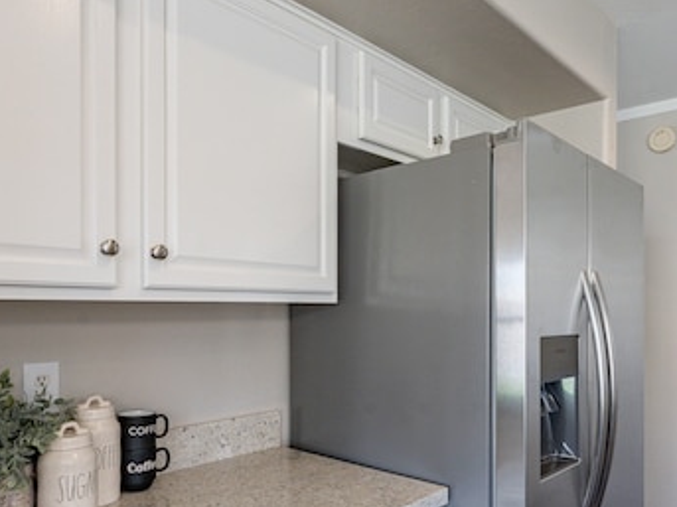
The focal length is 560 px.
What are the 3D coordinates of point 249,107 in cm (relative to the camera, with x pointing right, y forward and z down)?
(-20, 130, -32)

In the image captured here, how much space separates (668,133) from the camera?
2.77 metres

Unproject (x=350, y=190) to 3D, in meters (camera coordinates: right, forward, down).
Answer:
(0.04, 1.55, -0.17)

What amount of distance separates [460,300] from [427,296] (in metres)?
0.10

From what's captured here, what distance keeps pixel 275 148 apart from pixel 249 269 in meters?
0.29

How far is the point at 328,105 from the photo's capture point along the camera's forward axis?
1477mm

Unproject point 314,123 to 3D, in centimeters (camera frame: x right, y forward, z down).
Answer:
(-6, 144, -32)

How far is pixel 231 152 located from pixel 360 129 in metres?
0.43

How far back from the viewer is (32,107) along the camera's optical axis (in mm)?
988

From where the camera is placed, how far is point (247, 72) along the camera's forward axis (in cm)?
131

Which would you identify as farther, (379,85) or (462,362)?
(379,85)

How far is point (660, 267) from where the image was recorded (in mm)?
2732

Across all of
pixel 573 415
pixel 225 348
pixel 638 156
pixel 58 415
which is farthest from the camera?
pixel 638 156

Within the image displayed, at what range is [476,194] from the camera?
1.27 metres

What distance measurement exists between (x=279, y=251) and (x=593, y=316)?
80cm

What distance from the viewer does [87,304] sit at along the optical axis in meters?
1.34

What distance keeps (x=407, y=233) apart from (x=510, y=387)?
0.46 metres

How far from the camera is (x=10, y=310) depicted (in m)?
1.22

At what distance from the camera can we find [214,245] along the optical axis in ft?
4.01

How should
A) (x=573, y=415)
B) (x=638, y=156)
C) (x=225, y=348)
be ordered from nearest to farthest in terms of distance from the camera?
(x=573, y=415), (x=225, y=348), (x=638, y=156)

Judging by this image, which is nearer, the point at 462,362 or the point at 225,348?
the point at 462,362

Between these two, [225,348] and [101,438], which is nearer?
[101,438]

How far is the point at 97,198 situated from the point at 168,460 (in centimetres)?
72
